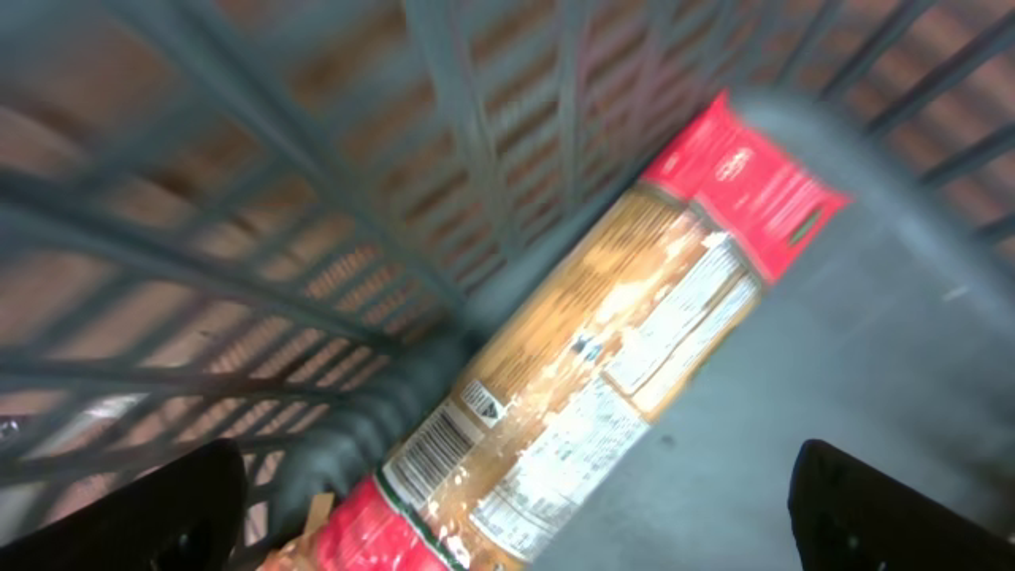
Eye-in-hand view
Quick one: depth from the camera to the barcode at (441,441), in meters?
0.223
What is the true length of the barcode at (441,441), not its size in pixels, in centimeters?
4.3
